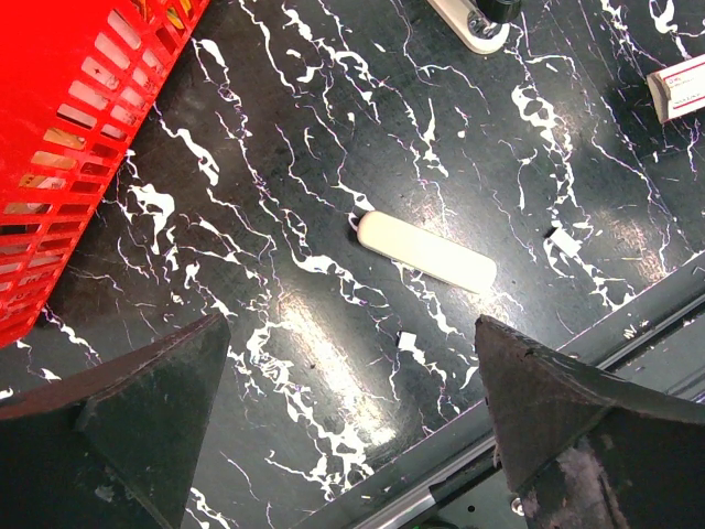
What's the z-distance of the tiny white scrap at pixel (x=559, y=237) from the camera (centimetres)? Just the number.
35.1
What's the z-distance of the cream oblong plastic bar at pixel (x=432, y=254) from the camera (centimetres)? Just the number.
30.6
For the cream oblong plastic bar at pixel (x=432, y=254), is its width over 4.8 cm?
No.
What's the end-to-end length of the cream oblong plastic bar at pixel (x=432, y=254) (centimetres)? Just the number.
10.4
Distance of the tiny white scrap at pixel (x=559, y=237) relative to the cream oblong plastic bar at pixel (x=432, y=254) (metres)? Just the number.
0.123
